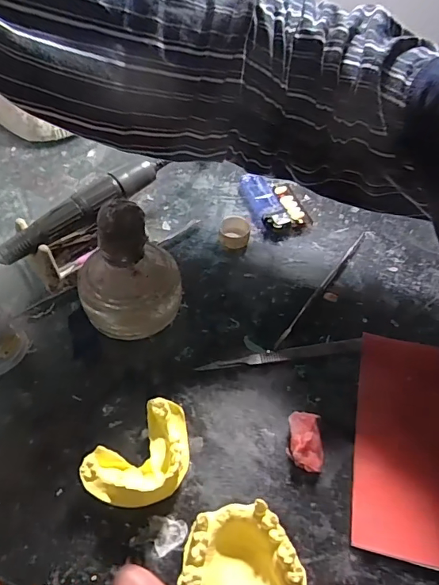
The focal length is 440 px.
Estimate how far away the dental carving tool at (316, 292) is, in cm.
37.3
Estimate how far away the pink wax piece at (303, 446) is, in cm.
28.6
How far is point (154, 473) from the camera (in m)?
0.26
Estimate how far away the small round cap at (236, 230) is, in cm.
41.1
